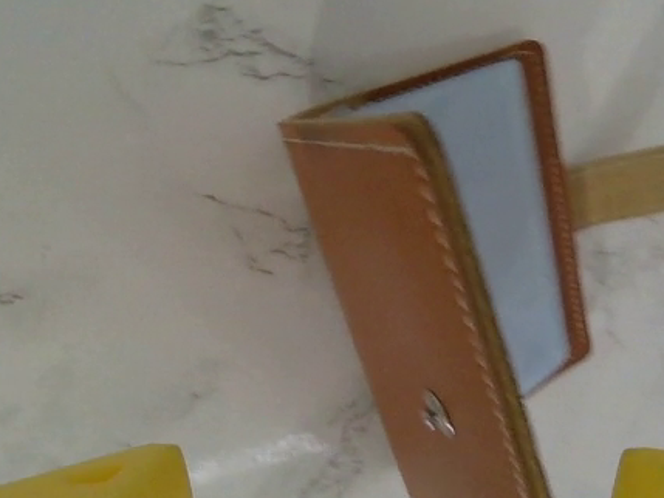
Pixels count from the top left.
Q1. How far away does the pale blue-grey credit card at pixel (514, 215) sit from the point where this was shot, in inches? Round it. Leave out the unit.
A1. 7

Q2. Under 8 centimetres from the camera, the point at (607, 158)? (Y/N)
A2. N

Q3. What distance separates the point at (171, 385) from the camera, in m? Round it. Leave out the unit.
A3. 0.14

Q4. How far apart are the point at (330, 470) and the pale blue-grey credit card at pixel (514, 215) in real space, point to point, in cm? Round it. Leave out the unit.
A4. 9

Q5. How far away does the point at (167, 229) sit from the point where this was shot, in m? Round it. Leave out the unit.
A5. 0.13

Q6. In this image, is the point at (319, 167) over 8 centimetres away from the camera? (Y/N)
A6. Y

